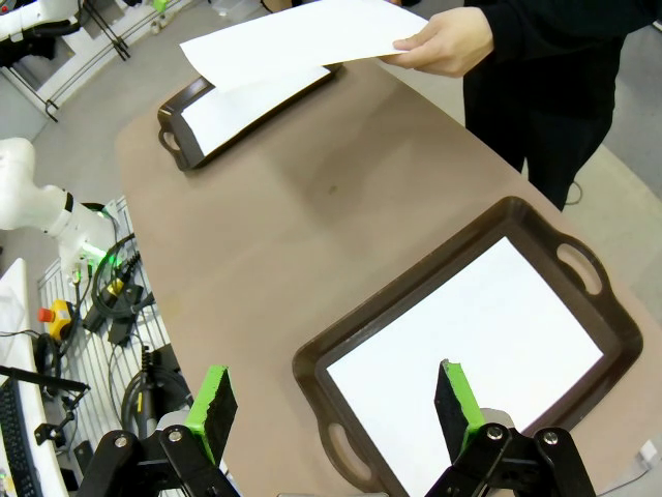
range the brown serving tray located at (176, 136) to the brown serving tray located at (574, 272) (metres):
0.81
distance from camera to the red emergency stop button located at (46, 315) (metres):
0.74
